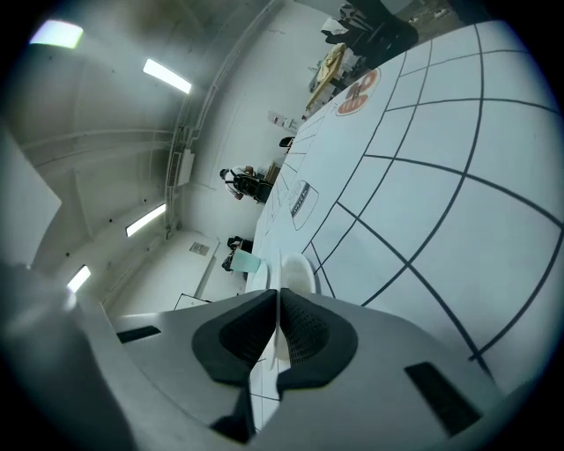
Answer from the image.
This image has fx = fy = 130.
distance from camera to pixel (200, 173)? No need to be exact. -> 357 cm
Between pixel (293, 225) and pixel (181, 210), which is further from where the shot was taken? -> Pixel (181, 210)
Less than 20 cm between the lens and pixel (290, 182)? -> No
